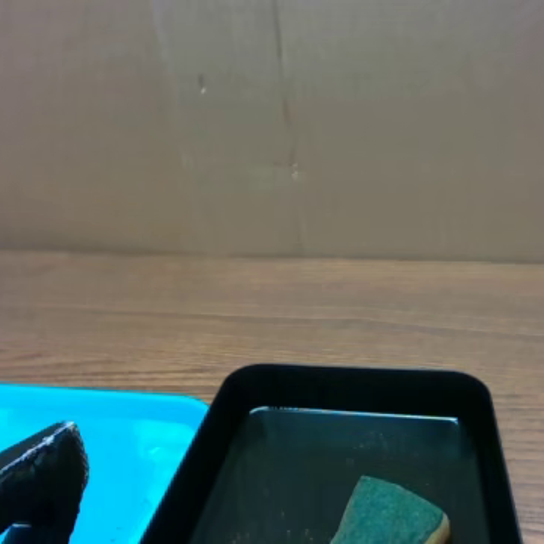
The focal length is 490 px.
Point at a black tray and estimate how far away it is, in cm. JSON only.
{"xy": [307, 425], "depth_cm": 36.4}
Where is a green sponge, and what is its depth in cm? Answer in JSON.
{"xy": [390, 516], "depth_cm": 25.9}
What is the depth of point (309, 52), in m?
0.55
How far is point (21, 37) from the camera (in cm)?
61.4
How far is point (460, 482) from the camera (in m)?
0.31
